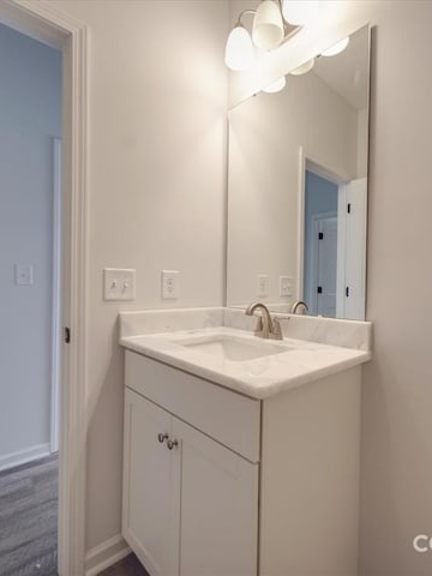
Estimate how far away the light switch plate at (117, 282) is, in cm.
121.4
